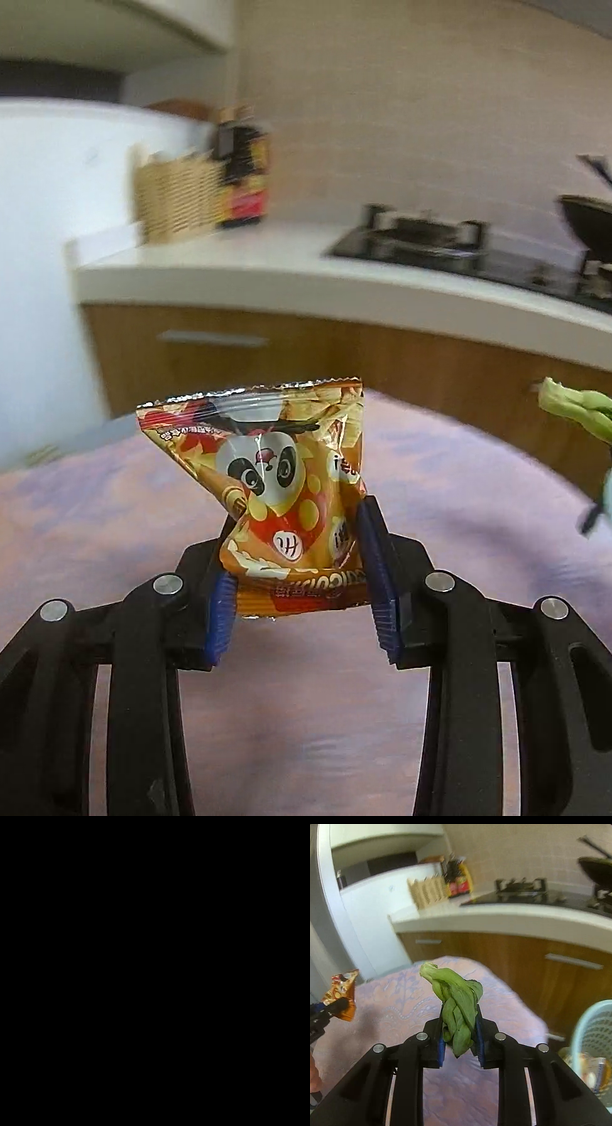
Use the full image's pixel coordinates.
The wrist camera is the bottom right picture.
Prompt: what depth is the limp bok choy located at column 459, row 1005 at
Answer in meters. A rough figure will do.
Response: Depth: 0.10 meters.

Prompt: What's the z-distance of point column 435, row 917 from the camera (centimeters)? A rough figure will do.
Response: 41 centimeters or so.

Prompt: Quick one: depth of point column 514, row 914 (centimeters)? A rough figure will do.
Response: Close to 27 centimeters.

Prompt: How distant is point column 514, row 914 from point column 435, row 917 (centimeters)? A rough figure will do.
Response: About 24 centimeters apart.

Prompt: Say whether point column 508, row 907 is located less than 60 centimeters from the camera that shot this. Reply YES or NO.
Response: YES.

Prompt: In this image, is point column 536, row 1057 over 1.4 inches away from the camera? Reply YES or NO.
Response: YES.

